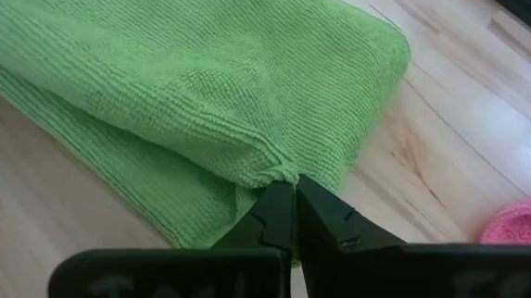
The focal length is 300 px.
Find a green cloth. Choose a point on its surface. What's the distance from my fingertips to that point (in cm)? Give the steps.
Where the fingertips would meet: pixel (290, 184), depth ≈ 10.9 cm
Green cloth: pixel (208, 77), depth ≈ 11.5 cm
Forward = object depth - fingertip depth = 11.5 - 10.9 = 0.6 cm
Right of the fingertips ≈ -3.1 cm
Down from the fingertips ≈ -4.0 cm
Distance = sqrt(forward^2 + right^2 + down^2) = sqrt(0.6^2 + (-3.1)^2 + (-4.0)^2) = 5.1 cm
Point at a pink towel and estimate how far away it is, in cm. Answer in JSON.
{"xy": [522, 225], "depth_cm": 15.2}
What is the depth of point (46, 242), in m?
0.106
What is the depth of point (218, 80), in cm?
11.5
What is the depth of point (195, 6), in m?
0.140
